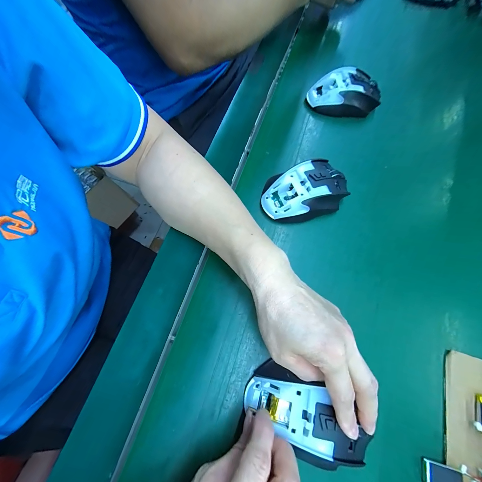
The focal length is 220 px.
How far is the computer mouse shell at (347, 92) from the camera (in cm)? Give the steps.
Endpoints: (306, 94), (380, 94)
Real size: about 11.7 cm
Size in pixels = 380 - 306 = 74 px
Distance from the camera = focal length * real size / size in pixels = 220 * 11.7 / 74 = 34.8 cm
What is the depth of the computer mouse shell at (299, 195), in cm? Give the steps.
Endpoints: (260, 205), (345, 178)
Real size: about 11.4 cm
Size in pixels = sqrt((345 - 260)^2 + (205 - 178)^2) = 89 px
Distance from the camera = focal length * real size / size in pixels = 220 * 11.4 / 89 = 28.2 cm
